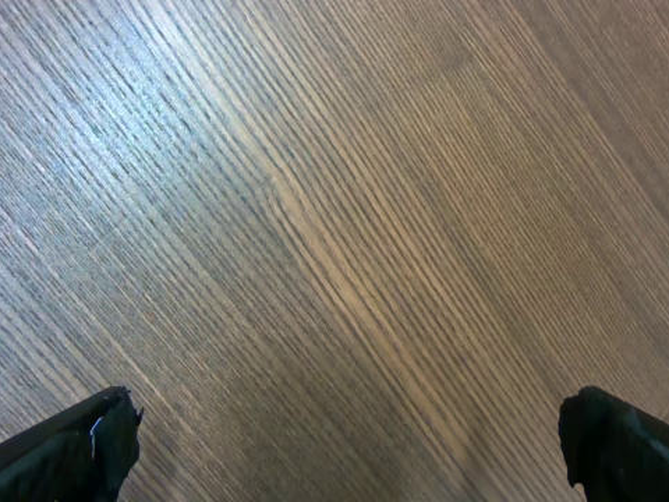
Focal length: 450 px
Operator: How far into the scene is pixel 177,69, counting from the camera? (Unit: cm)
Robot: 14.5
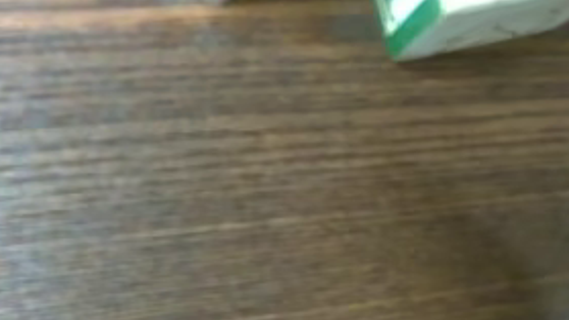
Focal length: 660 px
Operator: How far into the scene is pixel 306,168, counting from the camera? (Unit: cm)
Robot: 10.8
